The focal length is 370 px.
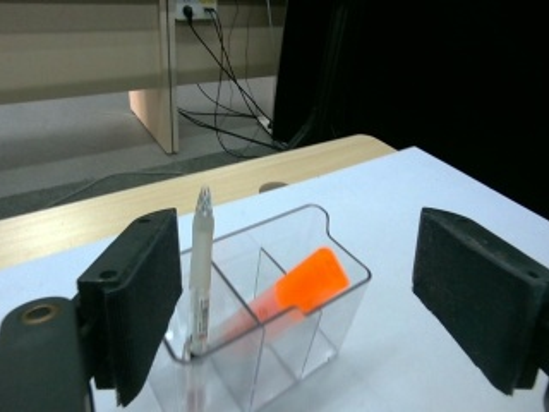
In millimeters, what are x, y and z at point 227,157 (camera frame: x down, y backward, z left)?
(-243, -1851, 235)

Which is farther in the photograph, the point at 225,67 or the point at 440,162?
the point at 225,67

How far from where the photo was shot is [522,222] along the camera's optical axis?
1.460ft

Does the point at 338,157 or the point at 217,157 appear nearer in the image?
the point at 338,157

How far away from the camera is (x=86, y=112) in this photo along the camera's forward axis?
81.76 inches

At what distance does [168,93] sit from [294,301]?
1563 millimetres

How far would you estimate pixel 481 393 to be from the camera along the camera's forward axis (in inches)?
10.53

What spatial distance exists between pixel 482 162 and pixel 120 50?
51.99 inches

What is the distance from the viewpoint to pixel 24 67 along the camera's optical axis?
130.0cm

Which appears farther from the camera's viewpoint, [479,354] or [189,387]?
[189,387]

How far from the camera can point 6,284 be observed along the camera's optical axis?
11.52 inches

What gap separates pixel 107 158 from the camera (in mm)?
1721

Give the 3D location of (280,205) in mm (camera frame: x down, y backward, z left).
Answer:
(-1, -423, -7)

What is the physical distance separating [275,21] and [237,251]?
1647 mm

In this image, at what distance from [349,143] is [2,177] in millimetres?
1561

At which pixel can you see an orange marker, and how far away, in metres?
[294,290], 0.199 metres

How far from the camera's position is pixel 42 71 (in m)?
1.331

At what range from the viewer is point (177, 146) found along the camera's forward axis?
70.52 inches
